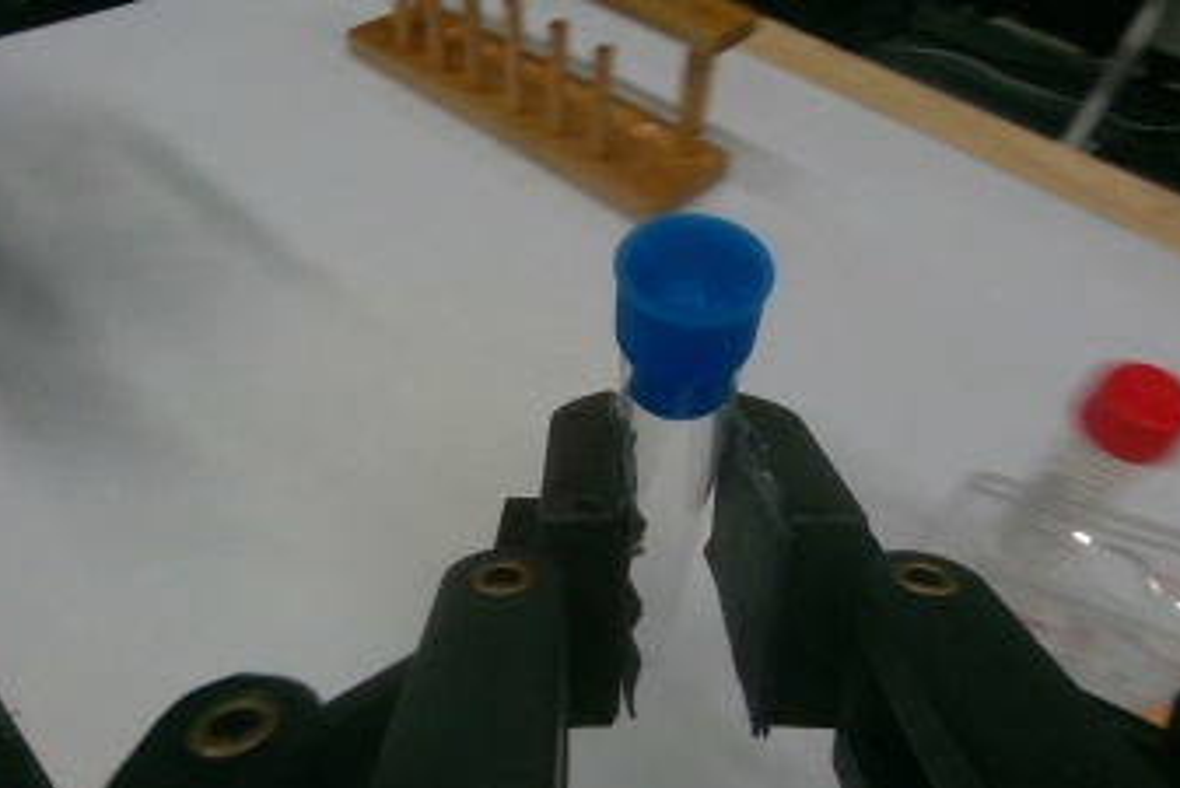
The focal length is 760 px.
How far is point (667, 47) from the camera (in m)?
0.499
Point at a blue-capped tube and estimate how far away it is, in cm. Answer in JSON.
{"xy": [691, 341], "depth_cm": 7.1}
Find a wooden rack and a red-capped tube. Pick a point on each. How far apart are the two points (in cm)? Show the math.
Wooden rack: at (554, 96), depth ≈ 37.9 cm
Red-capped tube: at (1122, 439), depth ≈ 15.2 cm
Gap across the image ≈ 20.8 cm
Depth gap = 37.9 - 15.2 = 22.7 cm
Distance = sqrt(gap across the image^2 + depth gap^2) = sqrt(20.8^2 + 22.7^2) = 30.8 cm
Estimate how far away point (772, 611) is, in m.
0.079
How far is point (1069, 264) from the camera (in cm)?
38.2
